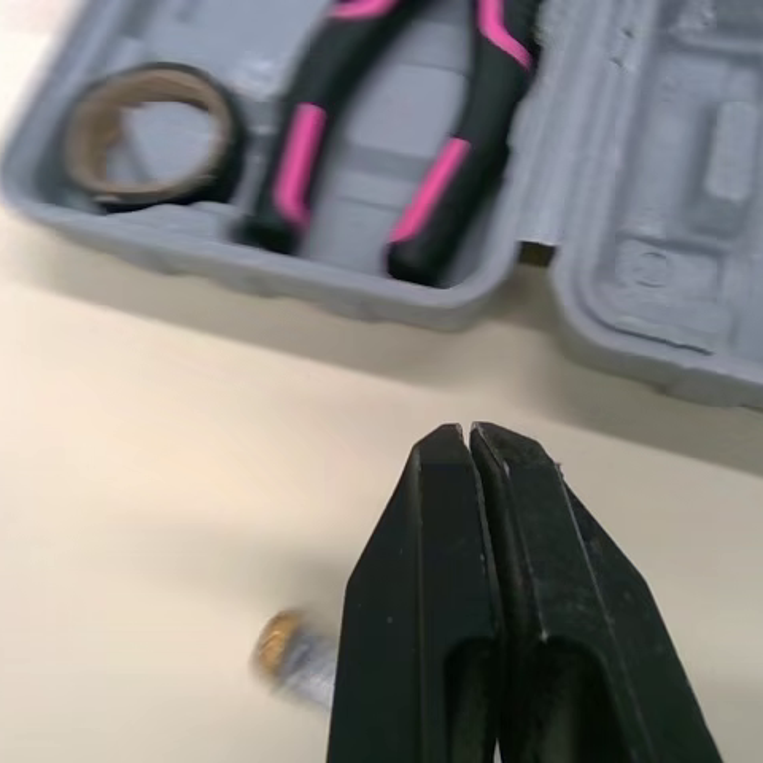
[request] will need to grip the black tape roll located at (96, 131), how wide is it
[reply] around 0.043m
